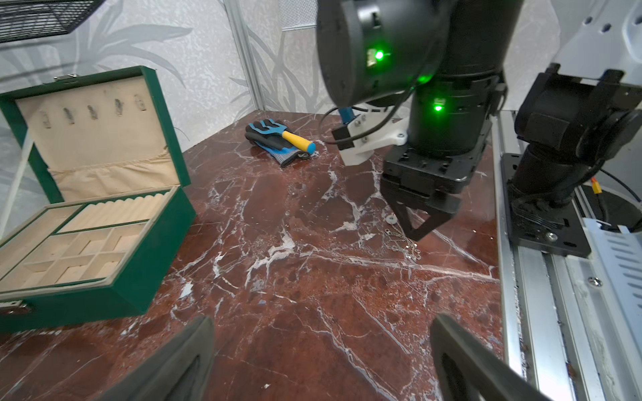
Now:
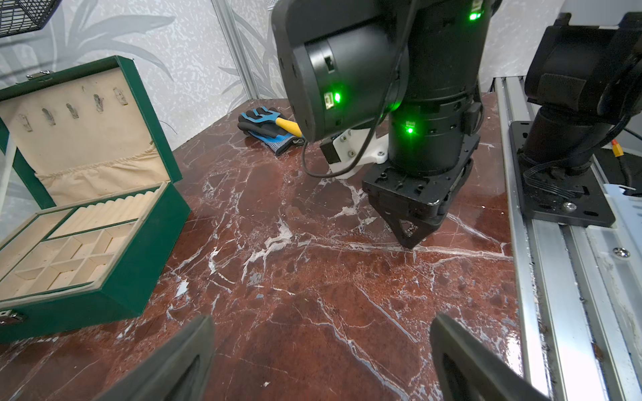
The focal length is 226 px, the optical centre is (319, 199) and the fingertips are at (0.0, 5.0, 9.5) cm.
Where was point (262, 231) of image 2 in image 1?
[266, 239]
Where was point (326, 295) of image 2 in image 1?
[325, 304]
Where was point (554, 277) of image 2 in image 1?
[536, 301]
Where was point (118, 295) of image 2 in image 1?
[127, 292]
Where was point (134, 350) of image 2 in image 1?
[138, 347]
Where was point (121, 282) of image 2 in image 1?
[131, 280]
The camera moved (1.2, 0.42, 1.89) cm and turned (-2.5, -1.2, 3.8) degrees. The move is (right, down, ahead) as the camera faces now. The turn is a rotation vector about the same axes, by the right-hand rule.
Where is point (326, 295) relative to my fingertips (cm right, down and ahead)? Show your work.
In image 1: (325, 304)
Lens distortion: small
Without the rotation = (325, 304) rotated by (2.5, 1.2, -3.8) degrees = (336, 292)
Shift in x = 336 − 326 = 10 px
Pixels from centre = 336 − 319 = 17 px
Depth = (focal length × move right − pixels from centre × move ahead) / shift = (226 × 1.2 − 17 × 1.89) / 10 = (271.2 − 32.13) / 10 = 239.07 / 10 = 23.9 cm
Right of the camera ≈ 0.7 cm
Down from the camera ≈ 9.5 cm
Offset = (right, down, depth) − fingertips = (0.7, 9.5, 23.9) − (0.0, 5.0, 9.5) = (0.7, 4.5, 14.4) cm
Between the fingers? no
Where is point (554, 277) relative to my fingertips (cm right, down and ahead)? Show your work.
In image 1: (536, 301)
Lens distortion: small
Without the rotation = (536, 301) rotated by (2.5, 1.2, -3.8) degrees = (547, 277)
Shift in x = 547 − 554 = -7 px, too small to triangulate
Depth ≈ 20.5 cm
Right of the camera ≈ 21.4 cm
Down from the camera ≈ 6.7 cm
Offset = (right, down, depth) − fingertips = (21.4, 6.7, 20.5) − (0.0, 5.0, 9.5) = (21.4, 1.7, 11.0) cm
Between the fingers? no
